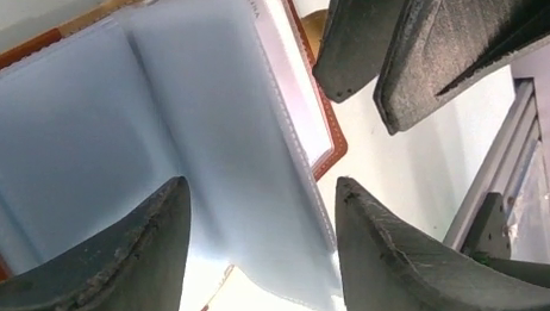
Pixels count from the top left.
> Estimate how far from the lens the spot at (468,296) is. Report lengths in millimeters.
The camera sees the spot at (468,296) at a depth of 67 mm.
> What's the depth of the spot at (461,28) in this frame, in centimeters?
Seen from the camera, the spot at (461,28) lies at a depth of 12.6 cm.
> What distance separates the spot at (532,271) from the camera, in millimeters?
Relative to the camera, the spot at (532,271) sits at a depth of 365 mm.
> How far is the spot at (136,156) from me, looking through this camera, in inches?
From the viewpoint of this photo, the spot at (136,156) is 5.9 in away.
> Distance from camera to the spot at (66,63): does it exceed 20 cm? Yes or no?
No
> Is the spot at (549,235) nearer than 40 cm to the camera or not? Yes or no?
No
